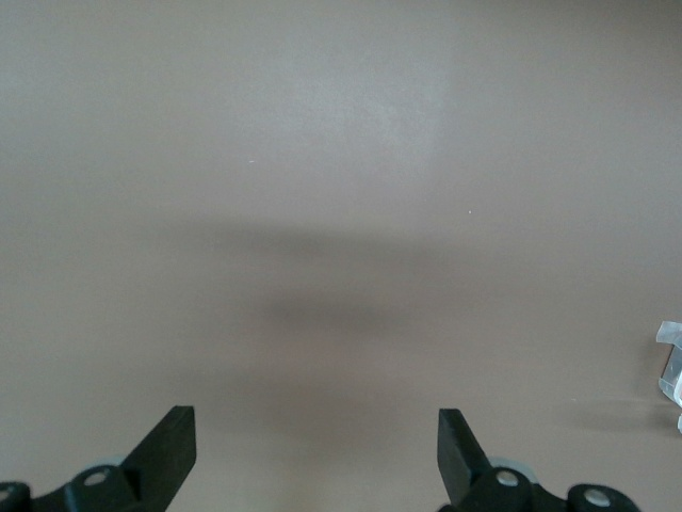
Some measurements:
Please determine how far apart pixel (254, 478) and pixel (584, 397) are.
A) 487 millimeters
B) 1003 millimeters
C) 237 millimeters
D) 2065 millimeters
A
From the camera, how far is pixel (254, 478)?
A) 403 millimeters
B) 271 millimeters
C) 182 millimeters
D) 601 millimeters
D
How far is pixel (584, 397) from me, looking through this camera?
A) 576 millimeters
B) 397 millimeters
A
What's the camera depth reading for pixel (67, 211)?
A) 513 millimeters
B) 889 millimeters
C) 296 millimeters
A
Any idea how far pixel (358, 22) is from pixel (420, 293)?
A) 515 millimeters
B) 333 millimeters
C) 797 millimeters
B
